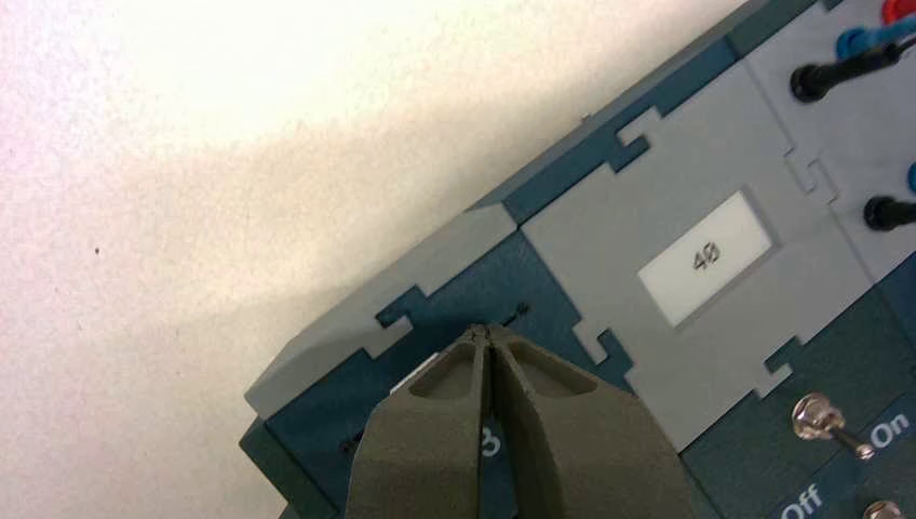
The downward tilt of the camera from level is 80°.
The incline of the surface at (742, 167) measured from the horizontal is 1°.
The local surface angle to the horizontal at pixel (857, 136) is 1°.
